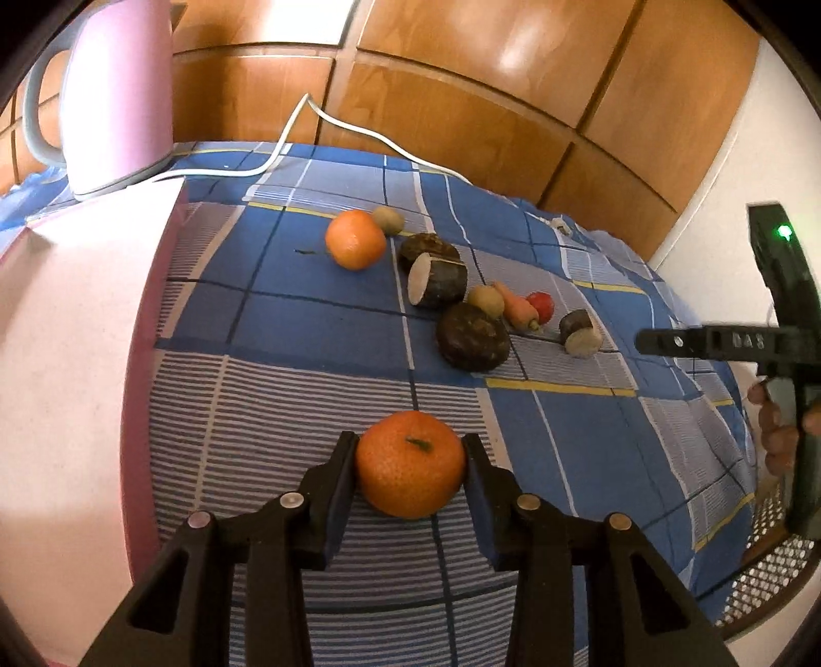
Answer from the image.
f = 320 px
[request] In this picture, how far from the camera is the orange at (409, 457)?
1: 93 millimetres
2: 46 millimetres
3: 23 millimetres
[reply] 1
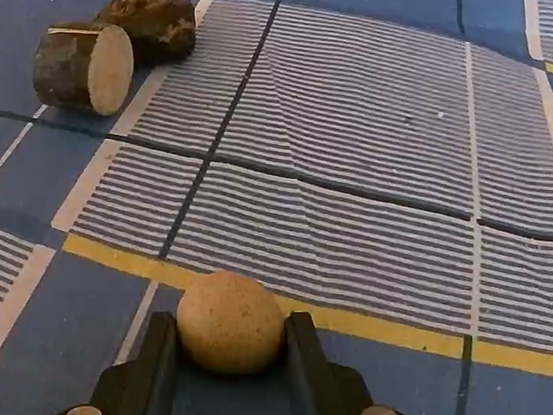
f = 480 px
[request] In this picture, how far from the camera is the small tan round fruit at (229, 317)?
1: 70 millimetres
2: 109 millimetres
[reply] 2
